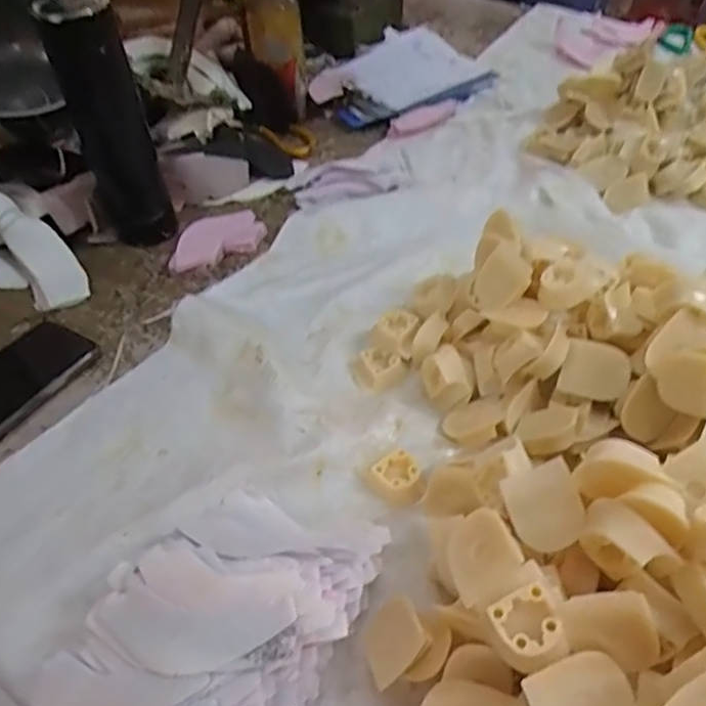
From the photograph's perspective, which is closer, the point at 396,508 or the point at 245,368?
the point at 396,508

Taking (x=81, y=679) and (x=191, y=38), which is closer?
(x=81, y=679)

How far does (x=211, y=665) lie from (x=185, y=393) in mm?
252

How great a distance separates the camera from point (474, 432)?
0.442 meters

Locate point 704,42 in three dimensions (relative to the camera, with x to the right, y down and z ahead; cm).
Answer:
(55.7, -49.1, 96.6)

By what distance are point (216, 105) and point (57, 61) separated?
25.6 cm

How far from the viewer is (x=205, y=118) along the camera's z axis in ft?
2.558

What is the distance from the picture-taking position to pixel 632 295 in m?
0.446

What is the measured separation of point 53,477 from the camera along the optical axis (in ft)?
1.464

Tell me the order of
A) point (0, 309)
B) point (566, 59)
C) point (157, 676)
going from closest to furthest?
point (157, 676)
point (0, 309)
point (566, 59)

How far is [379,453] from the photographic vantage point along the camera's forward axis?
0.445 meters

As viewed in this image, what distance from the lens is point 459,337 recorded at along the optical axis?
50.6 cm

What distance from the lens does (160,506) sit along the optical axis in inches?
16.43

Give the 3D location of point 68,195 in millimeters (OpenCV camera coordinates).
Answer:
(-298, -164, 644)

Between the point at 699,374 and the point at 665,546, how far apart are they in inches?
5.63

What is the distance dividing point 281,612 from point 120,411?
0.866ft

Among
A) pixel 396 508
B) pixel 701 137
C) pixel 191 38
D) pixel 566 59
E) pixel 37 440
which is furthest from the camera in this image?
pixel 566 59

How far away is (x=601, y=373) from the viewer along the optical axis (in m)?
0.431

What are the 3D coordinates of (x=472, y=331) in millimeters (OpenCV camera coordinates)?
(99, -18, 500)

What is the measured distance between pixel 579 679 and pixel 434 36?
943 mm

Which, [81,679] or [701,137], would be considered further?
[701,137]

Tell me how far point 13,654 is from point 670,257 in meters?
0.626

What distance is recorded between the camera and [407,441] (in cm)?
45.6
